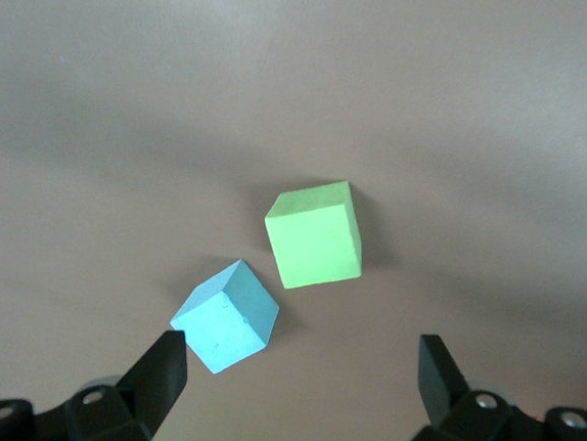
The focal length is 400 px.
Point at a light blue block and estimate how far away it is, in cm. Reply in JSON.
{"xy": [226, 318], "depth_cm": 32.3}
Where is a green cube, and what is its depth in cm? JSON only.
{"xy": [312, 230], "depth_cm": 29.2}
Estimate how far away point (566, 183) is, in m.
0.323
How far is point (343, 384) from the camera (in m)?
0.404
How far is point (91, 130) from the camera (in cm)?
34.7
